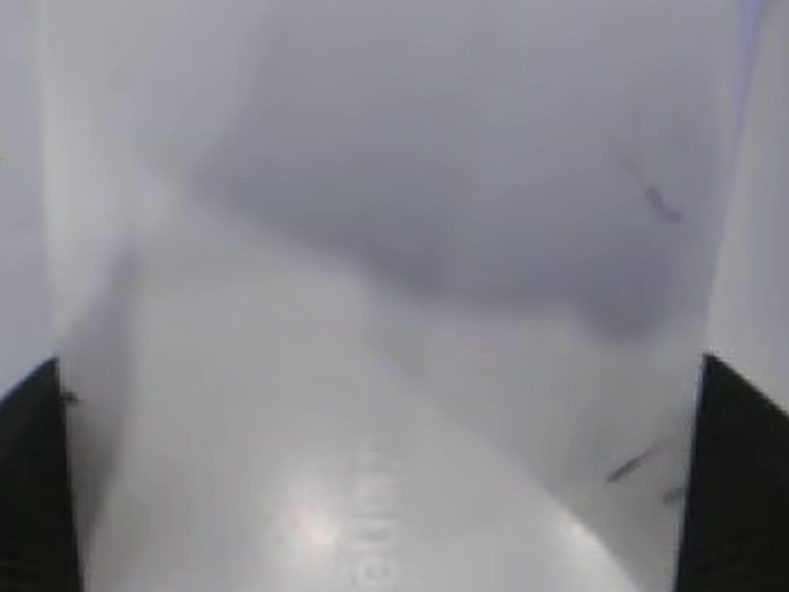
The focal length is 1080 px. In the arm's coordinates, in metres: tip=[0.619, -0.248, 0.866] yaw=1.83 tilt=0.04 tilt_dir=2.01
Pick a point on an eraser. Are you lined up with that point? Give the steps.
Eraser: pixel (380, 284)
Where the gripper would land: (373, 427)
Gap right in the image ≈ -0.001 m
Gap up in the image ≈ 0.024 m
Image right, in the arm's axes = (cos(yaw), sin(yaw)) = (cos(1.83), sin(1.83)) = (-0.256, 0.967)
Image up, in the arm's axes = (-sin(yaw), cos(yaw)) = (-0.967, -0.256)
Move = gap right × image right + gap up × image up = -0.001 × (-0.256, 0.967) + 0.024 × (-0.967, -0.256) = (-0.023, -0.007) m
Goal = tip + move = (0.619, -0.248) + (-0.023, -0.007) = (0.596, -0.255) m
Length of the move = √((-0.023)² + (-0.007)²) = 0.024 m
Lined up (within 0.02 m)? 0.024 ≥ 0.02, so no
